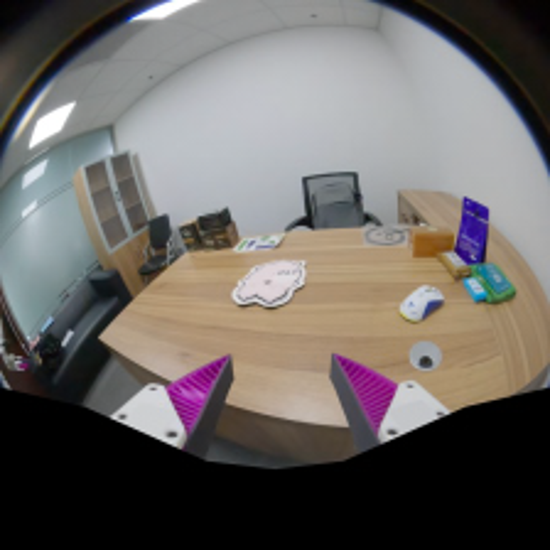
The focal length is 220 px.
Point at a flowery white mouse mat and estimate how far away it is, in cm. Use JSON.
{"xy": [266, 286], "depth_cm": 58.8}
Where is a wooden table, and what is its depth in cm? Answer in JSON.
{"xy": [295, 332], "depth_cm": 42.7}
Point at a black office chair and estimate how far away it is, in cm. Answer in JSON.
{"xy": [330, 200], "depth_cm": 134.3}
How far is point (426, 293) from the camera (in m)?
0.37
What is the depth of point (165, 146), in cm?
193.8
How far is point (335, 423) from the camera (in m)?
0.24
